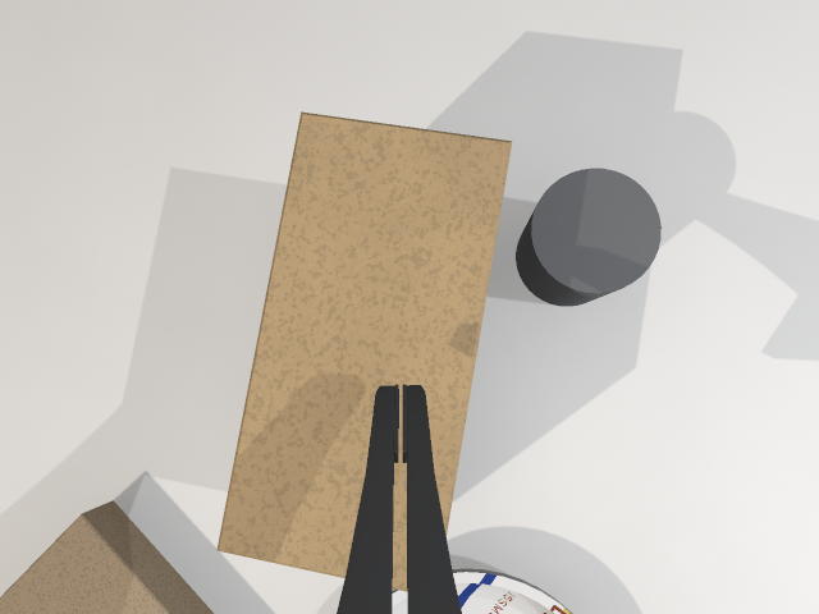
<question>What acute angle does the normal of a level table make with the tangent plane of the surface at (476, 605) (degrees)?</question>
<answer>90</answer>
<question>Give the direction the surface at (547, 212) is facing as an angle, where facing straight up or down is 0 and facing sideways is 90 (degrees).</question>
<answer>0</answer>
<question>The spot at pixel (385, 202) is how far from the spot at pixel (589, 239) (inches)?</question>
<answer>2.4</answer>
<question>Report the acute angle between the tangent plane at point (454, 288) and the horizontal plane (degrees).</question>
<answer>0</answer>
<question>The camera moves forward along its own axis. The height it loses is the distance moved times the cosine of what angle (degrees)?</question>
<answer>7</answer>
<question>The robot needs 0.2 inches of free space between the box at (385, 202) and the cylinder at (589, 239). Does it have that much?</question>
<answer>Yes</answer>
